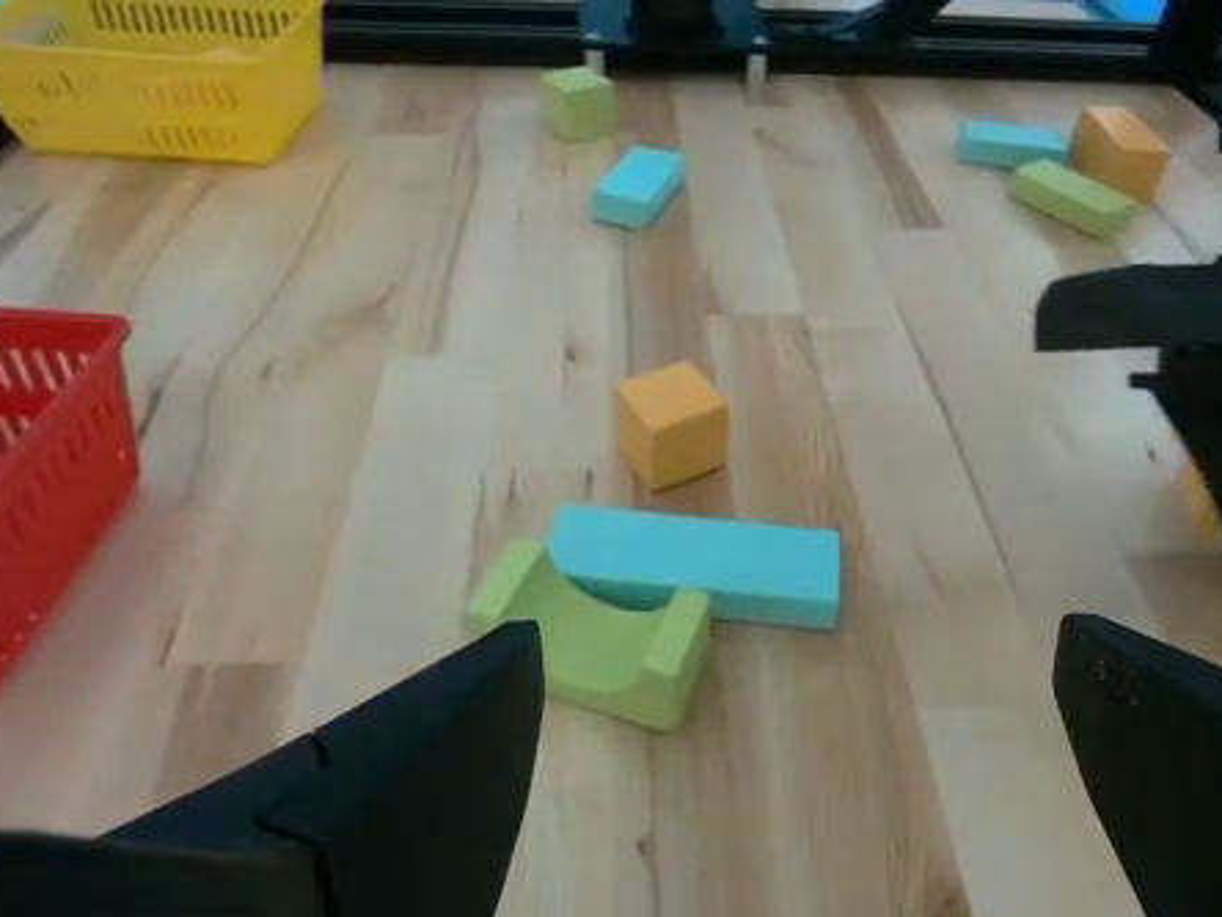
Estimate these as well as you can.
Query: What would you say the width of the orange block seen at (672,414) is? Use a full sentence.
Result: From the image, the width of the orange block seen at (672,414) is estimated at 41 millimeters.
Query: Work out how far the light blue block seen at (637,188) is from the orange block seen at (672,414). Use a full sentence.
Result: As the crow flies, the light blue block seen at (637,188) to the orange block seen at (672,414) is 194 millimeters.
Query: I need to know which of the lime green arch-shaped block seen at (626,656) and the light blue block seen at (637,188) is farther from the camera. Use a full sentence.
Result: Out of the lime green arch-shaped block seen at (626,656) and the light blue block seen at (637,188), the one further from the camera is the light blue block.
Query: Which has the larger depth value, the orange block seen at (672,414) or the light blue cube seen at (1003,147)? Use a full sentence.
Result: Seen from the camera, of the orange block seen at (672,414) and the light blue cube seen at (1003,147) the further one is the light blue cube.
